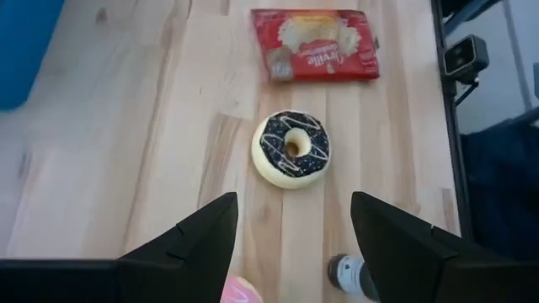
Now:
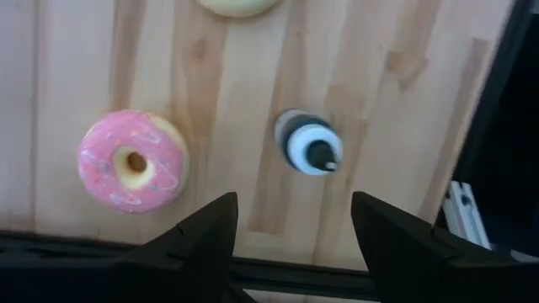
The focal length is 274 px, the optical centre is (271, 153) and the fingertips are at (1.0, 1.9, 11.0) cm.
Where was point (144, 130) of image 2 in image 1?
[234, 291]
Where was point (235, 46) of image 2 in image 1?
[290, 212]
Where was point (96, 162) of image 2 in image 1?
out of view
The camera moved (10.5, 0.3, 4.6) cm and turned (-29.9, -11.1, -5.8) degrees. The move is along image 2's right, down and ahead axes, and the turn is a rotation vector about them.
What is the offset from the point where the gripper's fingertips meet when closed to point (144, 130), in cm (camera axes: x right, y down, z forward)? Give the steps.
Same point in image 1: (234, 291)
Lens distortion: small
Without the rotation = (234, 291) rotated by (29.9, 11.1, 5.8) degrees = (284, 136)
Disparity in x = 284 - 144 = 140 px
Pixels from centre = 284 - 271 = 13 px
Depth = (focal length · move right - pixels from centre · move ahead) / disparity = (274 · 10.5 - 13 · 4.6) / 140 = (2877 - 59.8) / 140 = 2817.2 / 140 = 20.1 cm
Right of the camera = (x - centre x) · depth / focal length = (144 - 271) · 20.1 / 274 = -9.3 cm
Down from the camera = (y - centre y) · depth / focal length = (130 - 153) · 20.1 / 274 = -1.7 cm
From the fingertips = (right, down, depth) - fingertips = (-9.3, -1.7, 20.1) - (1.0, 1.9, 11.0) = (-10.3, -3.6, 9.1) cm
Would the fingertips close on that exact spot? no
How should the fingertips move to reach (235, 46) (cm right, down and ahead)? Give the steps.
Same point in image 1: (290, 212)
Lens distortion: small
Without the rotation = (290, 212) rotated by (29.9, 11.1, 5.8) degrees = (348, 69)
Disparity in x = 348 - 235 = 113 px
Pixels from centre = 348 - 271 = 77 px
Depth = (focal length · move right - pixels from centre · move ahead) / disparity = (274 · 10.5 - 77 · 4.6) / 113 = (2877 - 354.2) / 113 = 2522.8 / 113 = 22.3 cm
Right of the camera = (x - centre x) · depth / focal length = (235 - 271) · 22.3 / 274 = -2.9 cm
Down from the camera = (y - centre y) · depth / focal length = (46 - 153) · 22.3 / 274 = -8.7 cm
From the fingertips = (right, down, depth) - fingertips = (-2.9, -8.7, 22.3) - (1.0, 1.9, 11.0) = (-3.9, -10.6, 11.3) cm
Would the fingertips close on that exact spot? no
